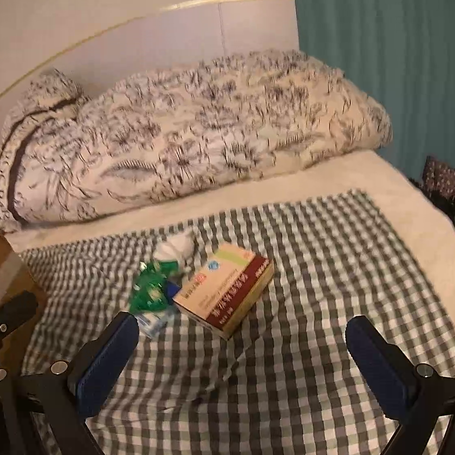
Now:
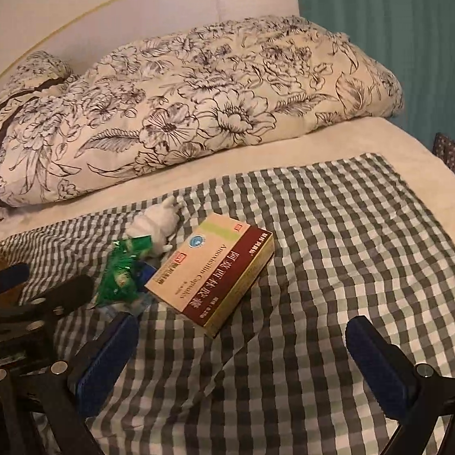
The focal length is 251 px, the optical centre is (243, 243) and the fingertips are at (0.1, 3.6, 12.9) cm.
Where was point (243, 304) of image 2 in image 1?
[251, 314]
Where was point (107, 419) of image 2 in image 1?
[143, 404]
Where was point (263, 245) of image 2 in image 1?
[265, 270]
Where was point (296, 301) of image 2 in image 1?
[291, 311]
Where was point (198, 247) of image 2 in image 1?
[215, 270]
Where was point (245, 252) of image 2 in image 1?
[252, 275]
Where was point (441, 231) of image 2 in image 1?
[410, 257]
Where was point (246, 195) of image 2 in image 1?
[251, 227]
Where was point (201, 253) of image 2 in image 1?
[218, 275]
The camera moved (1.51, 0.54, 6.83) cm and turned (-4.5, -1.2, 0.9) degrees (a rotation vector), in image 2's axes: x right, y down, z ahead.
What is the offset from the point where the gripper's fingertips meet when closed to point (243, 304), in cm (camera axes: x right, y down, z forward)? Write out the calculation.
Match in image 1: (251, 314)
Lens distortion: small
Without the rotation = (251, 314) rotated by (4.5, 1.2, -0.9) degrees = (257, 293)
Parallax in x = 257 − 243 = 14 px
Pixels from centre = 257 − 243 = 14 px
Depth = (focal length × move right − pixels from centre × move ahead) ÷ parallax = (251 × 1.51 − 14 × 6.83) ÷ 14 = (379.01 − 95.62) ÷ 14 = 283.39 ÷ 14 = 20.2 cm
Right of the camera = (x − centre x) × depth ÷ focal length = (243 − 243) × 20.2 ÷ 251 = 0.0 cm
Down from the camera = (y − centre y) × depth ÷ focal length = (304 − 243) × 20.2 ÷ 251 = 4.9 cm
Offset = (right, down, depth) − fingertips = (0.0, 4.9, 20.2) − (0.1, 3.6, 12.9) = (-0.1, 1.3, 7.3) cm
Between the fingers? no
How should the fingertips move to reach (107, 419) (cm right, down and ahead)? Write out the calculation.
Match in image 1: (143, 404)
Lens distortion: too large to triangulate
Depth ≈ 14.5 cm
Right of the camera ≈ -11.2 cm
Down from the camera ≈ 14.6 cm
Offset = (right, down, depth) − fingertips = (-11.2, 14.6, 14.5) − (0.1, 3.6, 12.9) = (-11.3, 11.0, 1.6) cm
Between the fingers? no
